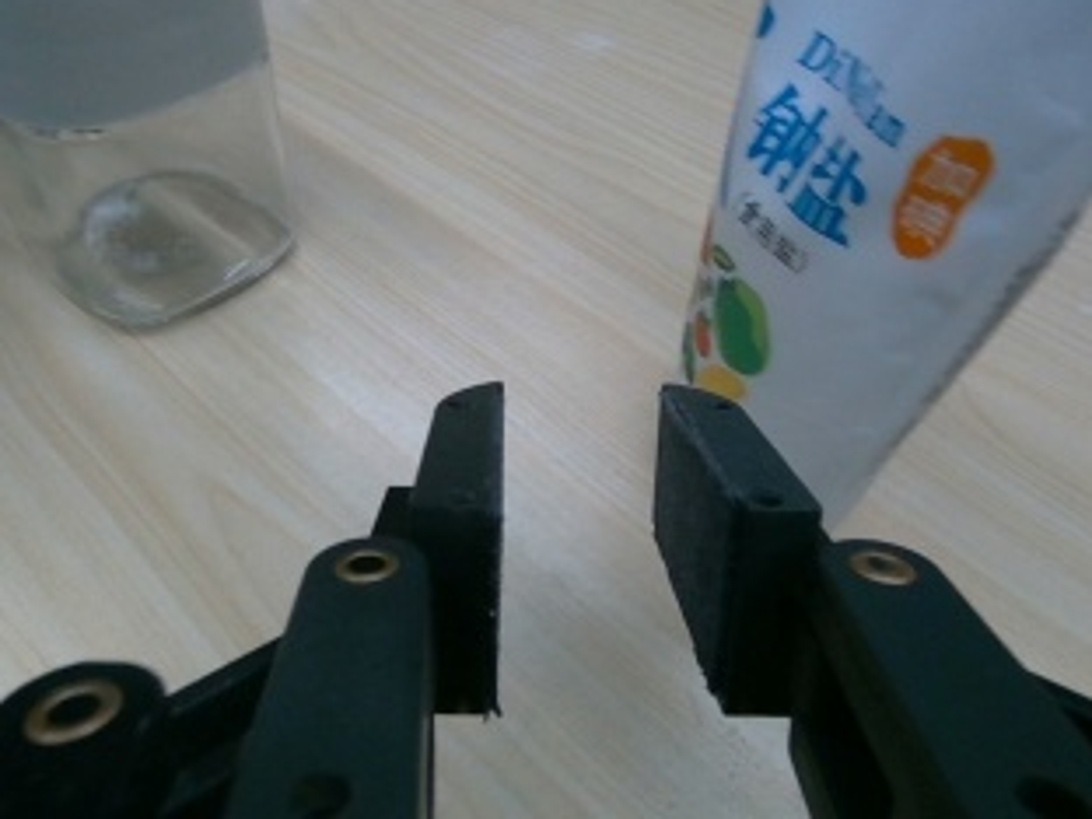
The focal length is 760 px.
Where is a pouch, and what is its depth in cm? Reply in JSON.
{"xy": [897, 204], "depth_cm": 10.9}
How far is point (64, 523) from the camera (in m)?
0.184
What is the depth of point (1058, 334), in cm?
26.3
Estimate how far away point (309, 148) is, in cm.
29.1
